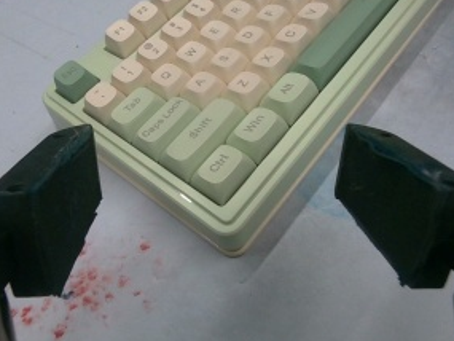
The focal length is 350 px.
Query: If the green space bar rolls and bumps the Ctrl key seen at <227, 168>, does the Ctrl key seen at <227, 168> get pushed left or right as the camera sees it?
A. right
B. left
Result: B
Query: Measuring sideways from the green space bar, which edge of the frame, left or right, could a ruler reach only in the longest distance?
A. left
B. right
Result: A
